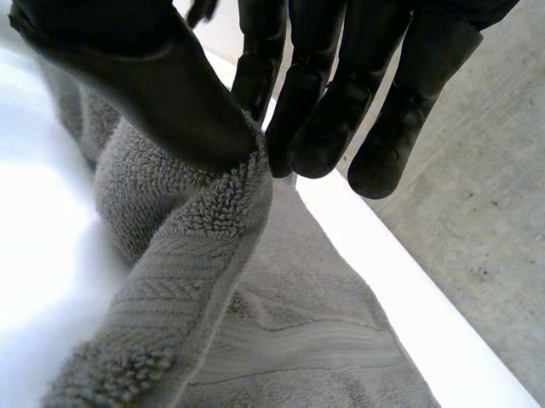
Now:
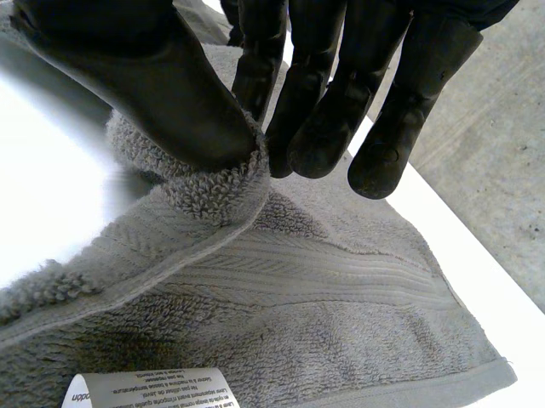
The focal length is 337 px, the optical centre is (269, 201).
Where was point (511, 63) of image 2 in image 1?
[454, 117]
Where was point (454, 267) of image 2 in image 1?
[408, 313]
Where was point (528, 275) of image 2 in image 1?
[480, 317]
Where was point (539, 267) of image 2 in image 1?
[490, 309]
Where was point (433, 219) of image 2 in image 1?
[389, 264]
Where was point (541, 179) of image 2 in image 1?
[486, 225]
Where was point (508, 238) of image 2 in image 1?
[461, 280]
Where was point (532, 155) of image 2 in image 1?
[478, 201]
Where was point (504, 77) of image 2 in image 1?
[449, 129]
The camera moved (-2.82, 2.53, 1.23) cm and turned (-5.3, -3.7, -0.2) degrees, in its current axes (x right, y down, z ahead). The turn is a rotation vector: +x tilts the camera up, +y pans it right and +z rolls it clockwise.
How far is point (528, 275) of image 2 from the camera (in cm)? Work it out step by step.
In image 1: (480, 317)
Lens distortion: small
Corrected for the turn = (480, 317) rotated by (5.3, 3.7, 0.2) degrees = (505, 288)
Parallax in x = 505 - 528 = -23 px
Pixels from centre = 505 - 269 = 236 px
Depth = (focal length × move right - pixels from centre × move ahead) / parallax = (337 × (-2.82) - 236 × 1.23) / (-23) = (-950.34 - 290.28) / (-23) = -1240.62 / (-23) = 53.9 cm
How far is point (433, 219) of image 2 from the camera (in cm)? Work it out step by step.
In image 1: (389, 264)
Lens distortion: small
Corrected for the turn = (389, 264) rotated by (5.3, 3.7, 0.2) degrees = (412, 234)
Parallax in x = 412 - 433 = -21 px
Pixels from centre = 412 - 269 = 143 px
Depth = (focal length × move right - pixels from centre × move ahead) / parallax = (337 × (-2.82) - 143 × 1.23) / (-21) = (-950.34 - 175.89) / (-21) = -1126.23 / (-21) = 53.6 cm
